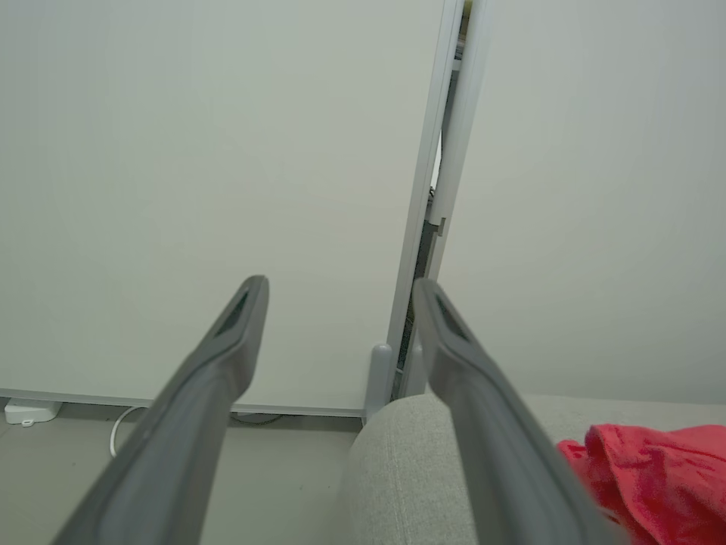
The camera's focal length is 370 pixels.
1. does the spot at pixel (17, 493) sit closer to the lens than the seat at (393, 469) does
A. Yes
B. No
B
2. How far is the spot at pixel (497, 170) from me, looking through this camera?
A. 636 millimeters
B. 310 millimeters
A
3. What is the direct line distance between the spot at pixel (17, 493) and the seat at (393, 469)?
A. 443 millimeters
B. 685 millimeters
B
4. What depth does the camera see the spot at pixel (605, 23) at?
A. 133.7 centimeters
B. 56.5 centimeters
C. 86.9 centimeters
B
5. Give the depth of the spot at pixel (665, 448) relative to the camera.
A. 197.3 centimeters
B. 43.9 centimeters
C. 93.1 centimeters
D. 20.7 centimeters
D
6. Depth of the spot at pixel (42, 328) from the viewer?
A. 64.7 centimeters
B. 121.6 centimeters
A
